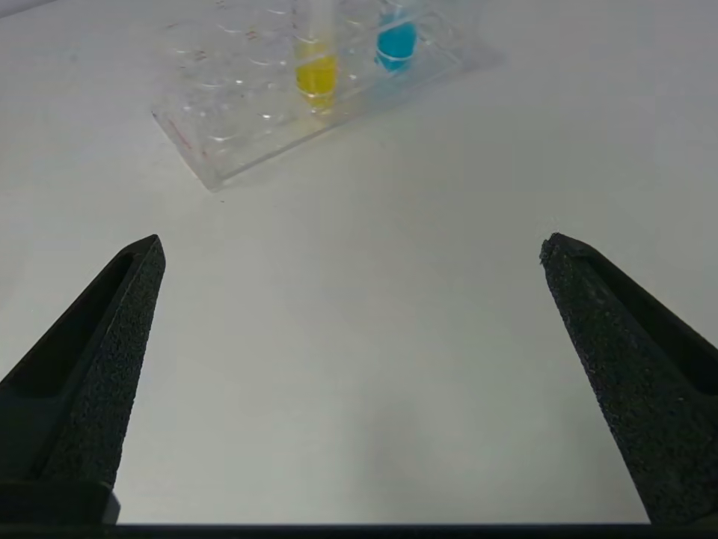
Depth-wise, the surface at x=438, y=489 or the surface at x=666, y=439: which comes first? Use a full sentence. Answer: Looking at the surface at x=438, y=489 and the surface at x=666, y=439, the camera sits closer to the surface at x=666, y=439.
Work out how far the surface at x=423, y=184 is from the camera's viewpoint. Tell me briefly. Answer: The surface at x=423, y=184 sits 35.1cm from the camera.
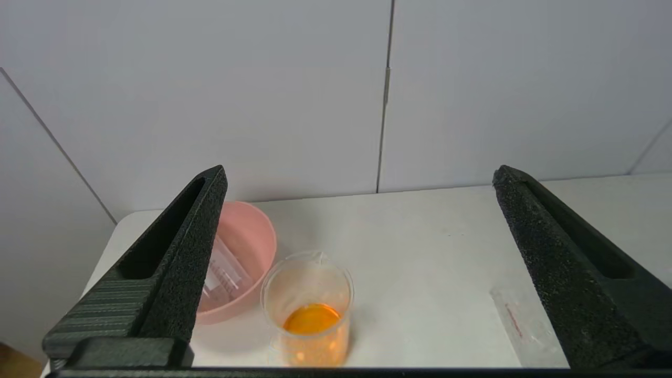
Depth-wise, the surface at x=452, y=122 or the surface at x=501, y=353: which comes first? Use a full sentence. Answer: Looking at the surface at x=452, y=122 and the surface at x=501, y=353, the camera sits closer to the surface at x=501, y=353.
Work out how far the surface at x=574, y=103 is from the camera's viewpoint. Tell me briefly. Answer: The surface at x=574, y=103 sits 43.5cm from the camera.
